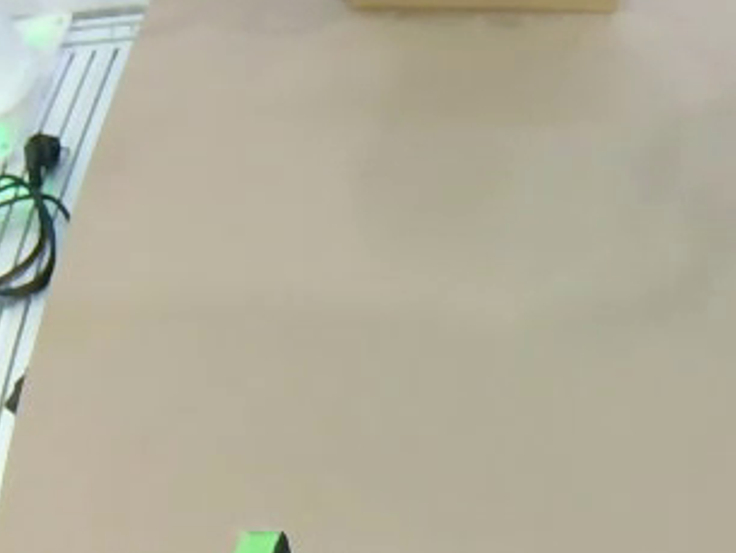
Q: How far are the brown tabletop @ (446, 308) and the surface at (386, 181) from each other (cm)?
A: 12.3 cm
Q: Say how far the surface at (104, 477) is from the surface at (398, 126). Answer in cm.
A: 34.6 cm
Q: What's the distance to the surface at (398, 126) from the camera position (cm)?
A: 69.0 cm
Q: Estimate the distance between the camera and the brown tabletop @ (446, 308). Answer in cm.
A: 59.1 cm
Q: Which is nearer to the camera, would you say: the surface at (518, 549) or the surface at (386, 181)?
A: The surface at (518, 549)
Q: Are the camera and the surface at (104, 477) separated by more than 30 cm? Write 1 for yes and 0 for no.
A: 1
